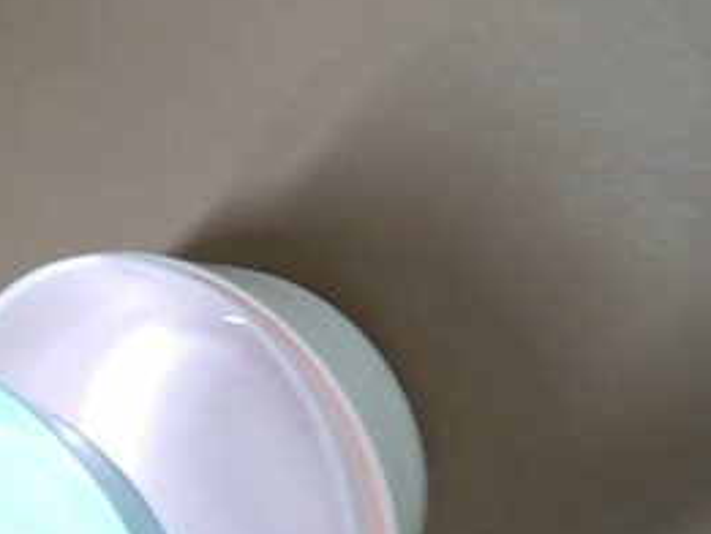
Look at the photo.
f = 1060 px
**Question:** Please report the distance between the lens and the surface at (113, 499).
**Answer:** 142 mm

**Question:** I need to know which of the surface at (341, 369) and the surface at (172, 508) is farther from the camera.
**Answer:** the surface at (172, 508)

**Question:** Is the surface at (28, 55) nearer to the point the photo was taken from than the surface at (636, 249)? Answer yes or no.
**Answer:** no

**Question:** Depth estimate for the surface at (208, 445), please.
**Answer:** 259 mm

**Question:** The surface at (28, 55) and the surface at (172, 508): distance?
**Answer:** 129 mm

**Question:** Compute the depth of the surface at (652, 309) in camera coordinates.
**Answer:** 226 mm

